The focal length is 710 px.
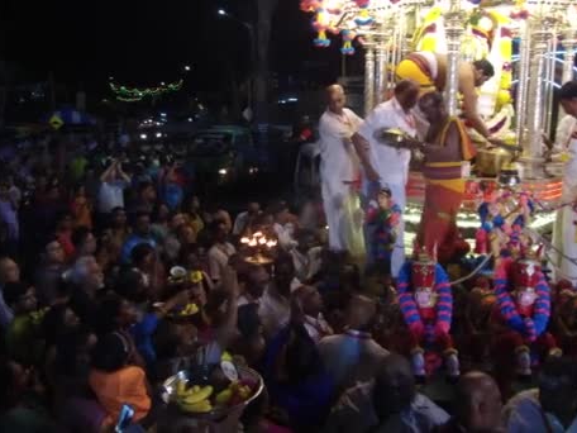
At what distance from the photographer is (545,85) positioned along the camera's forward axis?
8.22 metres

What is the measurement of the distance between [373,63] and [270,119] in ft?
52.4

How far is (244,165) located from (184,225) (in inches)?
379

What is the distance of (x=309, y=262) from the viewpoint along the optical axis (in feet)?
24.4

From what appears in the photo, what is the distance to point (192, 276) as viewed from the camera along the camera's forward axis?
231 inches

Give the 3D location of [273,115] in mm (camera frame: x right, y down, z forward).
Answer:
(-605, -4193, 29808)

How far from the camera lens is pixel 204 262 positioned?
22.5 ft

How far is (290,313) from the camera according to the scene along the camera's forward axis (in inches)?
188

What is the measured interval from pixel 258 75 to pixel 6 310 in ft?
59.6

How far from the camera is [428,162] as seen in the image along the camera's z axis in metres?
6.37

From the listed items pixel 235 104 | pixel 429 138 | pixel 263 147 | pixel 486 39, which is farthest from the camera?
pixel 235 104

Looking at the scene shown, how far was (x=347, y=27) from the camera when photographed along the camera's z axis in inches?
354

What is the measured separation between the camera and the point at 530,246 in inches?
196

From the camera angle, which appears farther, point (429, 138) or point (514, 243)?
point (429, 138)

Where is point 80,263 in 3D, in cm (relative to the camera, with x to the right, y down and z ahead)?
(-175, 40, 604)

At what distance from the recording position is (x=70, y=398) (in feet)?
12.1

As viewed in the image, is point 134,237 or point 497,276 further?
point 134,237

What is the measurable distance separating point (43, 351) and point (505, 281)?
3057mm

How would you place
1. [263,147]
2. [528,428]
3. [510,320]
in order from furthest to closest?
[263,147] > [510,320] > [528,428]

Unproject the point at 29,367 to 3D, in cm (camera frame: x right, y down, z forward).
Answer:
(-164, 96, 455)

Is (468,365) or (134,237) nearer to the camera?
(468,365)

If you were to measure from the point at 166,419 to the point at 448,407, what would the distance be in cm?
204

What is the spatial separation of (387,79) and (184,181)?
444 cm
